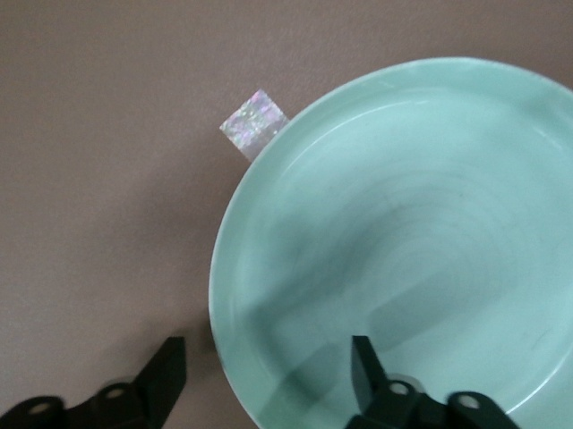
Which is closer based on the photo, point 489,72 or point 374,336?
point 489,72

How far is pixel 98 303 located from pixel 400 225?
0.451 ft

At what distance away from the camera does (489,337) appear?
0.160 m

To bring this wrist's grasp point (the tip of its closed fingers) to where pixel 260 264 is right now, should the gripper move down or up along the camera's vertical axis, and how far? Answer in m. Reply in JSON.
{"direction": "up", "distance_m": 0.042}

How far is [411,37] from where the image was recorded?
0.143 m

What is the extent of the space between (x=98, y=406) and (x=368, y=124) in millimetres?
138

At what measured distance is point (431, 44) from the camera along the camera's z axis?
143 mm

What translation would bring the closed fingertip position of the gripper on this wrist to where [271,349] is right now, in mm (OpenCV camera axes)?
(2, -3, -9)

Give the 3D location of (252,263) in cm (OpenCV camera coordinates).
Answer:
(-1.6, 2.0, 15.2)

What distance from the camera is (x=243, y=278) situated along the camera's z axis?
153mm

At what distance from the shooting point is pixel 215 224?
0.150m

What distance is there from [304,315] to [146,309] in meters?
0.071

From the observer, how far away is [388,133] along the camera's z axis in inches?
5.74

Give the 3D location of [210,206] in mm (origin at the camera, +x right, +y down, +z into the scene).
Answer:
(-34, -5, 149)

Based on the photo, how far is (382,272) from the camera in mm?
155

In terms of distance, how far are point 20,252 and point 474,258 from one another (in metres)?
0.199

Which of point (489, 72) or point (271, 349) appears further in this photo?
point (271, 349)

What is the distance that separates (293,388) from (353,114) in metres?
0.123

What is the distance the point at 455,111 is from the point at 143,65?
0.426 ft

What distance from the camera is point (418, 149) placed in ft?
0.483

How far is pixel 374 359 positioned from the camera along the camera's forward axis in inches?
5.13

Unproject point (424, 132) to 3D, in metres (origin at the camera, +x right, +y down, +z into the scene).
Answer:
(0.057, -0.036, 0.146)

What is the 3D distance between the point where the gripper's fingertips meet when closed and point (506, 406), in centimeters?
11.7

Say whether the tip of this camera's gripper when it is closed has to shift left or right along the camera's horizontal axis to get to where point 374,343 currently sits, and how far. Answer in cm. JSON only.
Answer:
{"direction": "right", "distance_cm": 4.9}
